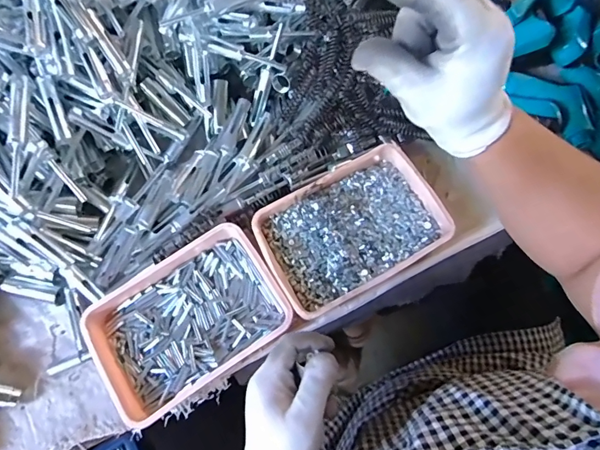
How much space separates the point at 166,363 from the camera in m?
0.46

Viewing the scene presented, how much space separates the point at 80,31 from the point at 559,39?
56.8cm

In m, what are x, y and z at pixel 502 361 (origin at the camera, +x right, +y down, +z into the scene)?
(0.264, 0.177, 0.548)

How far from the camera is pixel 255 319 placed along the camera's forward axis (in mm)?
477

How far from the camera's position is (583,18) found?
20.60 inches

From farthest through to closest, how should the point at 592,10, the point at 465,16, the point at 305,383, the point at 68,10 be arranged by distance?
the point at 592,10 → the point at 68,10 → the point at 305,383 → the point at 465,16

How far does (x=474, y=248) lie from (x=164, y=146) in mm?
403

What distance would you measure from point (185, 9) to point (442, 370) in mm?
551

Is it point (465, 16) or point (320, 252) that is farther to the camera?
point (320, 252)

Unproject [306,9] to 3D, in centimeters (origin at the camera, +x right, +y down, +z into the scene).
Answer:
(0.8, -26.6, 50.9)

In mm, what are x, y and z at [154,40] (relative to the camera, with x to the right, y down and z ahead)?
(-180, -228, 516)

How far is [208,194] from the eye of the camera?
0.51 metres

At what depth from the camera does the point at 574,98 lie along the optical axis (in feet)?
1.72

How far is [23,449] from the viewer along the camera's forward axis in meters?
0.45

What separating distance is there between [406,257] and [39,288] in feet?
1.39

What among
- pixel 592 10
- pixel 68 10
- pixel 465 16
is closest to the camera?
pixel 465 16

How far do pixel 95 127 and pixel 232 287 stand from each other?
0.24 m

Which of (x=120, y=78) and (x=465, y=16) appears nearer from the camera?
(x=465, y=16)

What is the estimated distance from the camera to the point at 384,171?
1.683 ft

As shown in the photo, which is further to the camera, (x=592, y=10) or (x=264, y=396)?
(x=592, y=10)

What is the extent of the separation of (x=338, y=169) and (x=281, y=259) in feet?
0.41

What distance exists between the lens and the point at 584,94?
0.53m

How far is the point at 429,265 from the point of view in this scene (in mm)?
481
